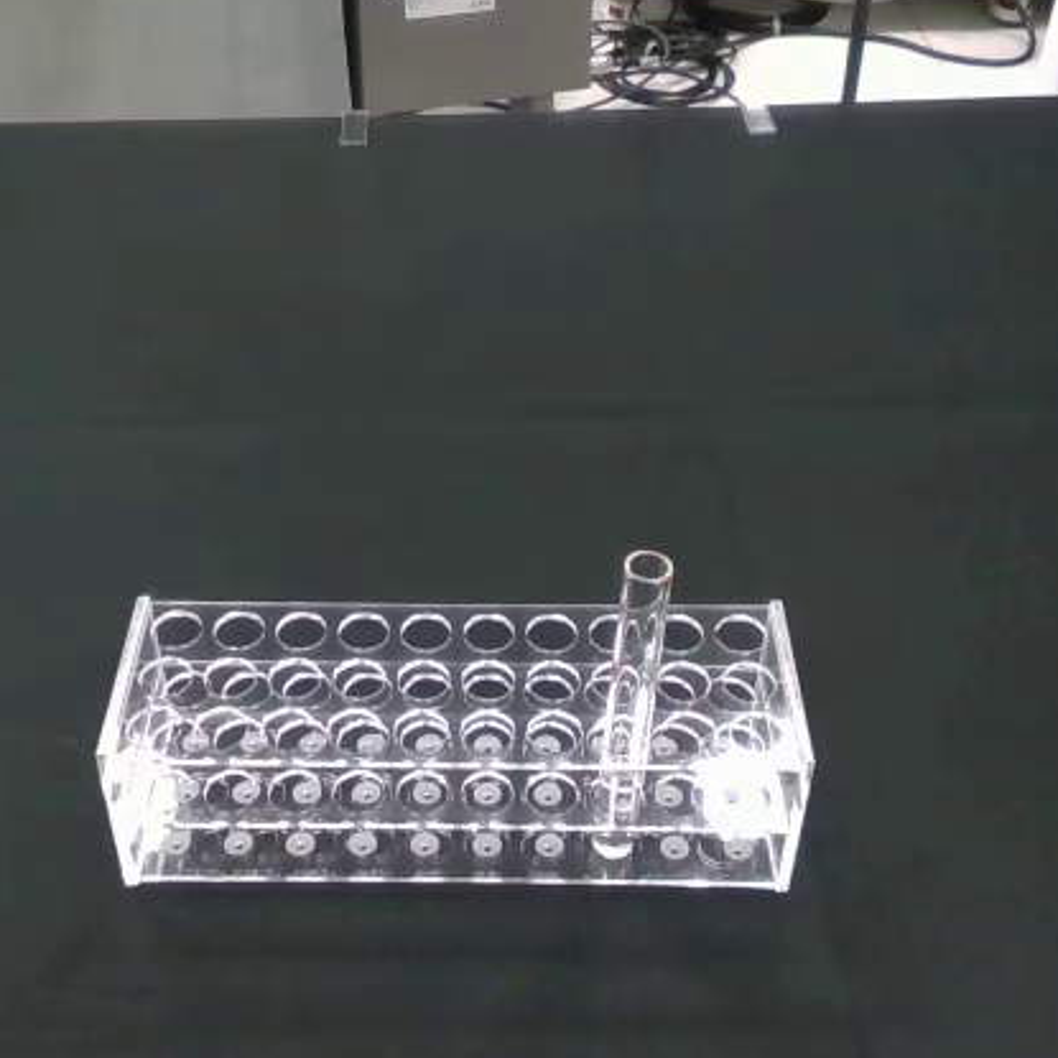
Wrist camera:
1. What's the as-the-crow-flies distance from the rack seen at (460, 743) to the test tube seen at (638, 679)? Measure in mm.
72 mm
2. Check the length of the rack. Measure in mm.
245 mm
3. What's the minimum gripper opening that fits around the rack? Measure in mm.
104 mm
